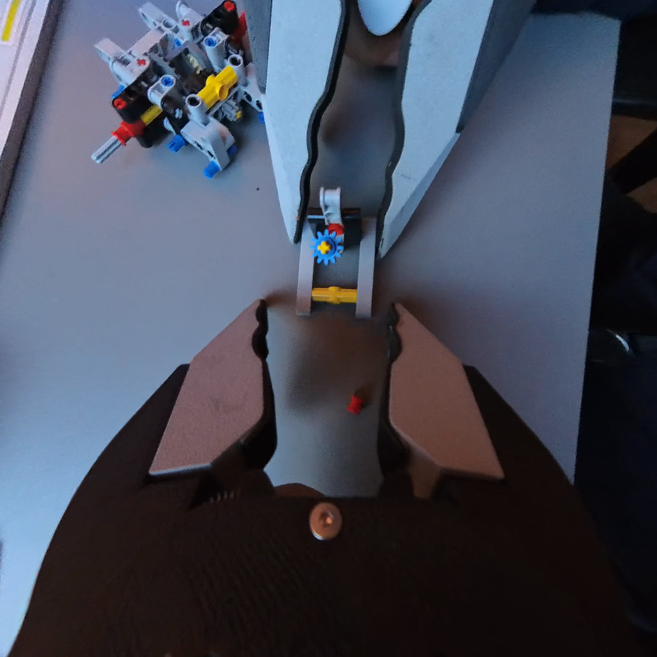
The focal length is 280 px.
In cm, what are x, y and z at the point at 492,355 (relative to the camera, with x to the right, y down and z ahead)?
(9.4, 1.6, 15.7)

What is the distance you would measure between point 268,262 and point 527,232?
6.16 inches

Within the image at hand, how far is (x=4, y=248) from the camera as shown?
14.9cm

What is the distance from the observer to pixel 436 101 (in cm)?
10.6

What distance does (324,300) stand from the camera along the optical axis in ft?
0.481

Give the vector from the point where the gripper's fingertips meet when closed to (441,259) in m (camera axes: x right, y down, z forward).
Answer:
(0.067, -0.026, 0.011)

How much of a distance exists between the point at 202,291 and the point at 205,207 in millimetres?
50

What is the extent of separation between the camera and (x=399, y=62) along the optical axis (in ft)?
0.344

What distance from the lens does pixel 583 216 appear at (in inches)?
6.70

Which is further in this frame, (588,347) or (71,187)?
(588,347)

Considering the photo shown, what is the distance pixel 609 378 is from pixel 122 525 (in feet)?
0.904

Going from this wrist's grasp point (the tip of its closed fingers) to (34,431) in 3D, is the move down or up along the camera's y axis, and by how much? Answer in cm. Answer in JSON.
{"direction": "down", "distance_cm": 6.7}

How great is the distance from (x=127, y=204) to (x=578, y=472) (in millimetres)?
371

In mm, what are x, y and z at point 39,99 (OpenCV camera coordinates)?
(-168, -133, 160)

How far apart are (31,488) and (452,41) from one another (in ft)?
0.870

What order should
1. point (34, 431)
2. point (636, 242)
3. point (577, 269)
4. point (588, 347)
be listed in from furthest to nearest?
point (636, 242) → point (588, 347) → point (577, 269) → point (34, 431)

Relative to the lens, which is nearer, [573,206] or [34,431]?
[34,431]

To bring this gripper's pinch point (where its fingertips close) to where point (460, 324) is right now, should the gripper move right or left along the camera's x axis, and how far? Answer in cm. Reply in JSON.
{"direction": "right", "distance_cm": 7.6}

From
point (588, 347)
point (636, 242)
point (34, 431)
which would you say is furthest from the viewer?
point (636, 242)

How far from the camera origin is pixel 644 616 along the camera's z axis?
23.9cm

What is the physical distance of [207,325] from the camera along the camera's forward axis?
151mm

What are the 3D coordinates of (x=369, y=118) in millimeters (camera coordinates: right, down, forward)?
(25, -130, 170)

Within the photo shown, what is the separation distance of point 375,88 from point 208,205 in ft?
0.419

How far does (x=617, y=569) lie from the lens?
0.752ft

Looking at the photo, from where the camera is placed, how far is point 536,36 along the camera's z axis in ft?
0.600

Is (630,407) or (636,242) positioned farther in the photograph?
(636,242)

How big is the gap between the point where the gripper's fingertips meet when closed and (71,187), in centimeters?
15.9
